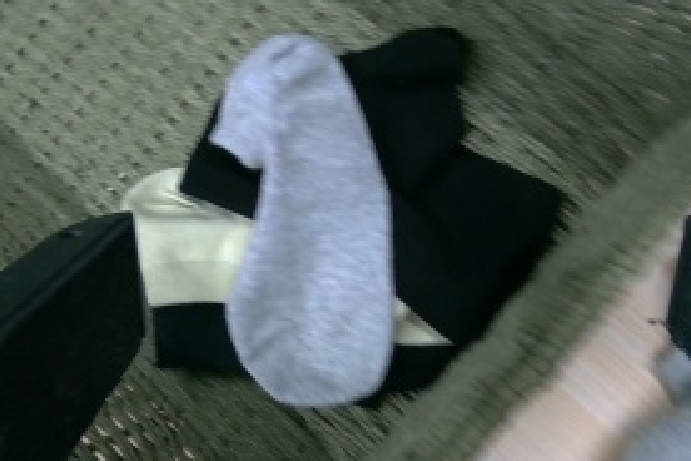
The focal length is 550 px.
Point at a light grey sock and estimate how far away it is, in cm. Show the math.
Position in the image: (309, 309)
Endpoints: (288, 35), (320, 404)
Size in pixels = √((320 - 288)² + (404 - 35)²) = 370 px
Actual size ≈ 14.6 cm
Distance from the camera = focal length · actual size / size in pixels = 550 · 14.6 / 370 = 21.7 cm
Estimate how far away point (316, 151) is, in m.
0.217
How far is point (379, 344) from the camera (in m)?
0.209
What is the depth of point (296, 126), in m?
0.215
